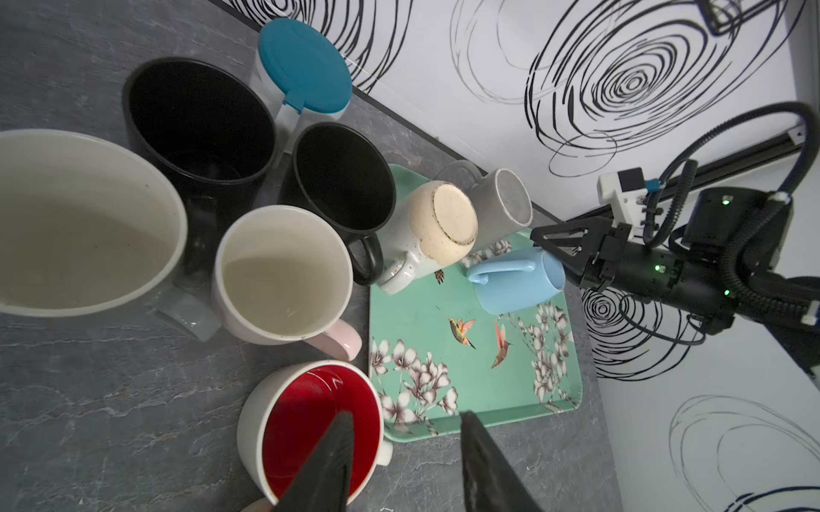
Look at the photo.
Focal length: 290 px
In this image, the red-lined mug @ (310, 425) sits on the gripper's left.
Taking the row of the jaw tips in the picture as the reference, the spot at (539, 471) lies below it.
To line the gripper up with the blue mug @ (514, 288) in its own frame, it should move 6 inches right and 5 inches down.
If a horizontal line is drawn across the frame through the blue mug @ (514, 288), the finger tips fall below it.
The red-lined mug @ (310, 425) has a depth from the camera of 10 inches.
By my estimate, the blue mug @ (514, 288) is 15 inches from the camera.
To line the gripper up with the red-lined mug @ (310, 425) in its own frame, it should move 3 inches left and 6 inches down.
